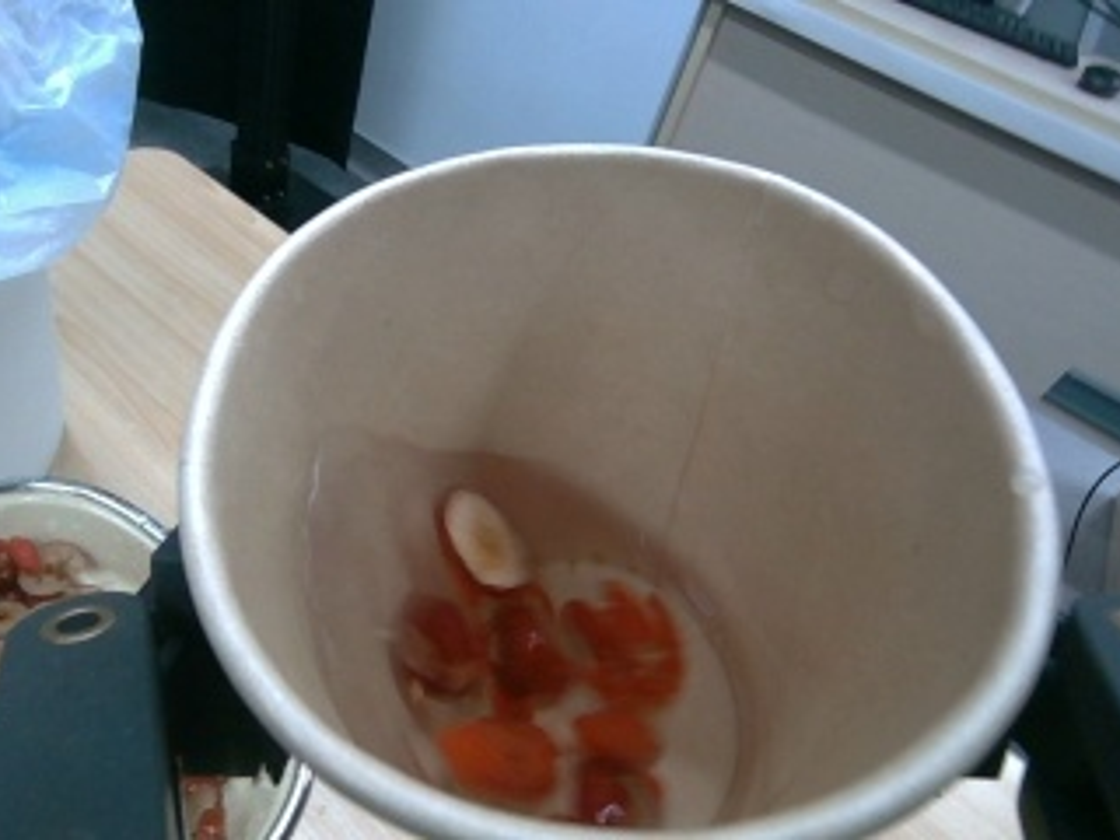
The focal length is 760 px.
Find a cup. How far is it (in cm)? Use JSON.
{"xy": [810, 351], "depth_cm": 10.2}
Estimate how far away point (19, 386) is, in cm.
31.6
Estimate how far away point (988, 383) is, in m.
0.08
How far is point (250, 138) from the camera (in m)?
1.54
